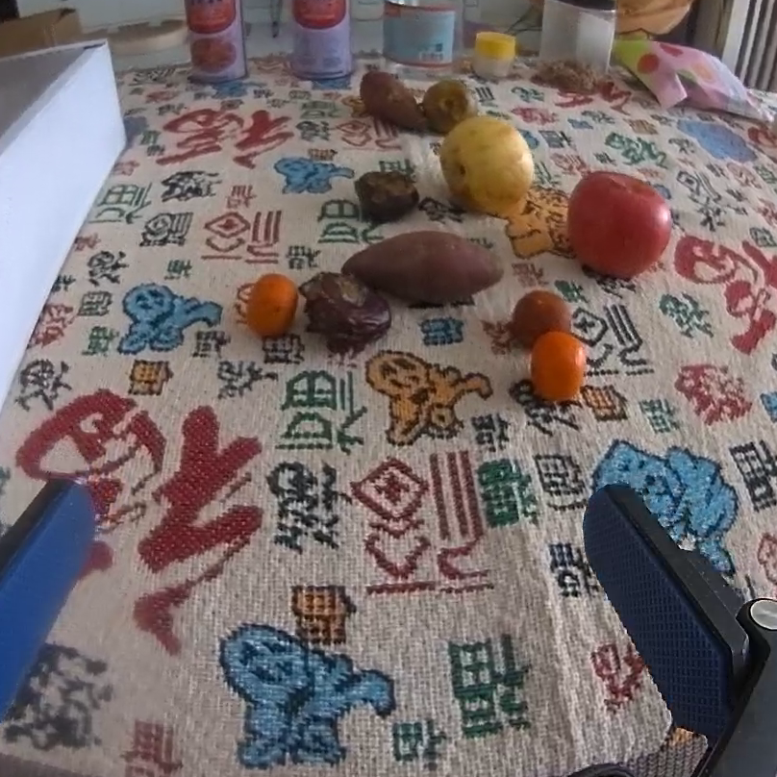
**Which direction, right or left from the camera's perspective, does the sweet potato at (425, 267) travel if someone pushes it directly away from the red apple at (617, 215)?**
Left.

**If the arm slides the red apple to the left in the image, does that move it away from or toward the sweet potato?**
Toward.

